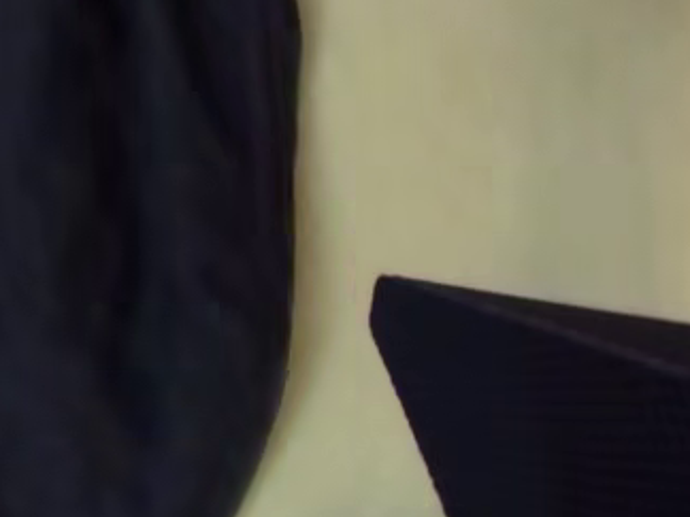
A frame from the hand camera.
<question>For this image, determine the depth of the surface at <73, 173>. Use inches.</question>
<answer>8.1 in</answer>
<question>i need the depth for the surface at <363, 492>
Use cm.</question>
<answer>23.3 cm</answer>
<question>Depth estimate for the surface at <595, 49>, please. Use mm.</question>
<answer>202 mm</answer>
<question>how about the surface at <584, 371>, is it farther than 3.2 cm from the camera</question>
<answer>Yes</answer>
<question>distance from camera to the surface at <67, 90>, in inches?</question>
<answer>7.9 in</answer>
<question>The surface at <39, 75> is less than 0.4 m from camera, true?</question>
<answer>Yes</answer>
